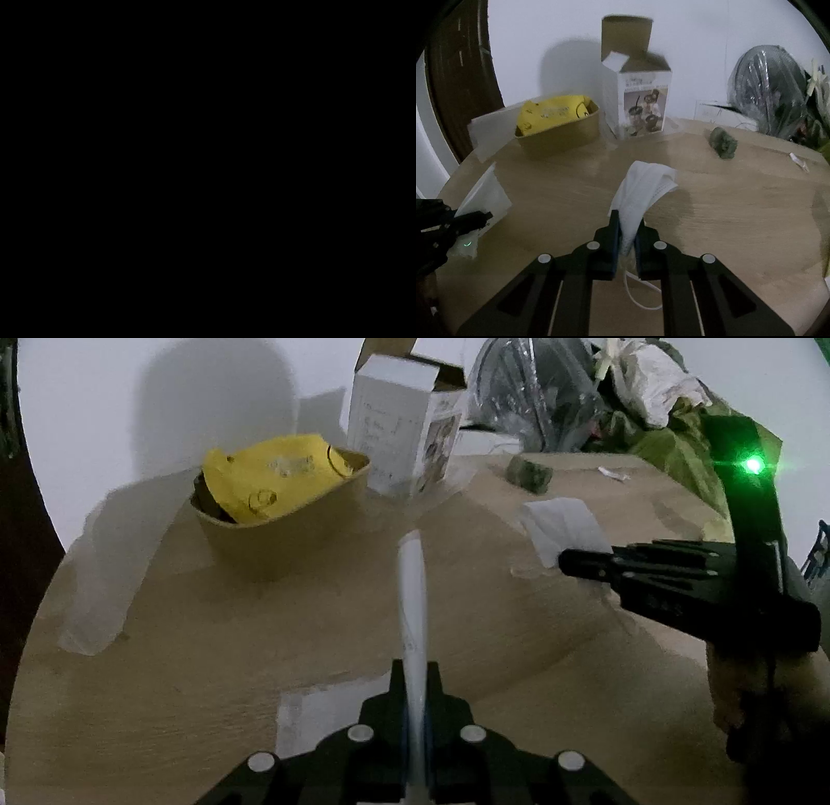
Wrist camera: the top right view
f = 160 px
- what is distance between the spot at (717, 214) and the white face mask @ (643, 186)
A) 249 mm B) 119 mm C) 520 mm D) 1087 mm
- B)
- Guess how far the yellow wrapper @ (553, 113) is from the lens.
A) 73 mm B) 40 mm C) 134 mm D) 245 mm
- D)
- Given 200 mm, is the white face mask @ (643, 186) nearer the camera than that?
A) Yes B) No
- A)
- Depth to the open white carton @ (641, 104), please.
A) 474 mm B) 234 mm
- B)
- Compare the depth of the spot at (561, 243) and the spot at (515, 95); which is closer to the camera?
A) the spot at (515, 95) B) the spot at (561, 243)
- B)
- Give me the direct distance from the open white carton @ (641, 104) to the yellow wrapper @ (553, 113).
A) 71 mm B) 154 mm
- B)
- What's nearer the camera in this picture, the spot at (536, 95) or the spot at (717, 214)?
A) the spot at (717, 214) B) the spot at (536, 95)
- A)
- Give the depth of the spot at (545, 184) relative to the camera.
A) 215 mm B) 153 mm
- A)
